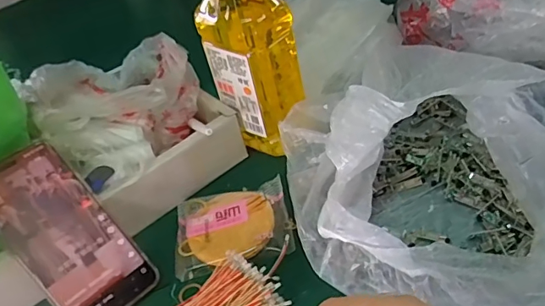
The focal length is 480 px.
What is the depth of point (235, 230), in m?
0.460
